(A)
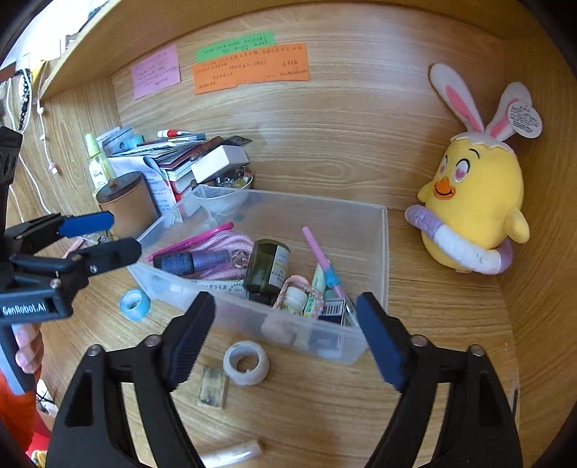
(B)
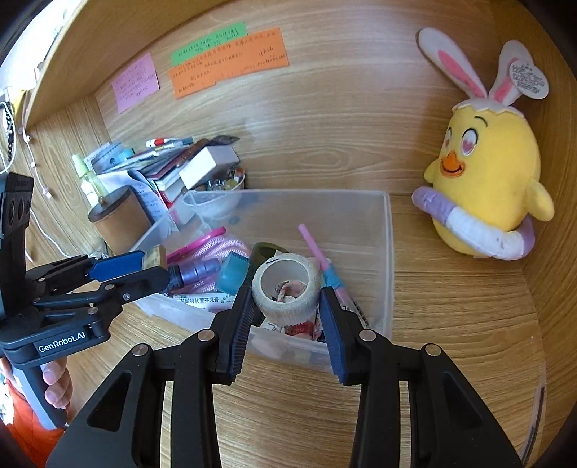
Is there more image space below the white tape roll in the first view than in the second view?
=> No
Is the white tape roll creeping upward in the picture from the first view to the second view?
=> Yes
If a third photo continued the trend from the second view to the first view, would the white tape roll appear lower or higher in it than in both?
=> Lower
